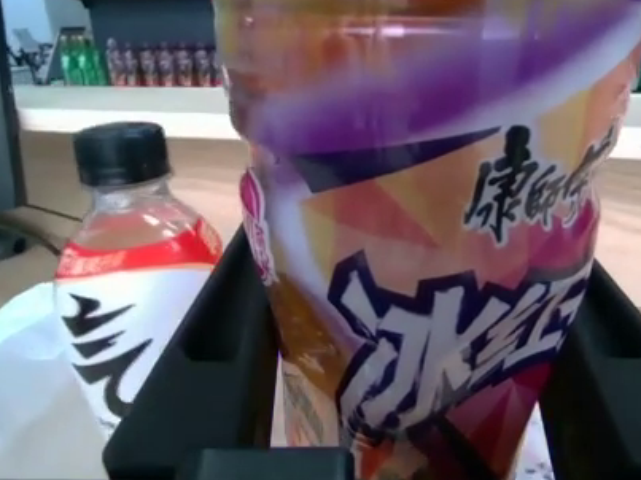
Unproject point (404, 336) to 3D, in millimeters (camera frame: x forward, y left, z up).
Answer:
(76, -12, -14)

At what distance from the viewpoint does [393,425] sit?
0.086m

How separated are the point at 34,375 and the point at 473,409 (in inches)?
8.62

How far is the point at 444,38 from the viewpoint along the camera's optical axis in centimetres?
5.6

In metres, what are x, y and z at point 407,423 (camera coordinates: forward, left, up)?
(0.085, -0.014, -0.030)

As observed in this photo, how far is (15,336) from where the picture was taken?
0.746ft

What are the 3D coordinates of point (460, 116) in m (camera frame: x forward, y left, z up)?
(0.059, -0.016, 0.014)

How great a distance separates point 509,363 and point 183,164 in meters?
0.487

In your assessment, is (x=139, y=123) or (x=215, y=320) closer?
(x=215, y=320)

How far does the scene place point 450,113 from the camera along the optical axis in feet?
0.194

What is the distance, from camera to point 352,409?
0.087 metres

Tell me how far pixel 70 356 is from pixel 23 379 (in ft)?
0.220

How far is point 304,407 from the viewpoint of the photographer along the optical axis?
0.097 meters

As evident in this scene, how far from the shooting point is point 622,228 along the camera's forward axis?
0.410 m

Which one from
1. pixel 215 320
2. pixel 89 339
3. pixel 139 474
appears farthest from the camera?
pixel 89 339

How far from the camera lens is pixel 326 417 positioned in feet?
0.301

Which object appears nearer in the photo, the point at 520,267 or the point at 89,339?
the point at 520,267

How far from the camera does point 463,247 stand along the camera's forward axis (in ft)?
0.223

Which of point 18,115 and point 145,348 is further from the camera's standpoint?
point 18,115

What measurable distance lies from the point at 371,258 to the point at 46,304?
21.2cm

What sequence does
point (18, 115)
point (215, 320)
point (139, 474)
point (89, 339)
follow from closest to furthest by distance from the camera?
1. point (139, 474)
2. point (215, 320)
3. point (89, 339)
4. point (18, 115)

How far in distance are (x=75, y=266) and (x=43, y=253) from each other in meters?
0.478

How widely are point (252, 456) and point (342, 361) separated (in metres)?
0.022
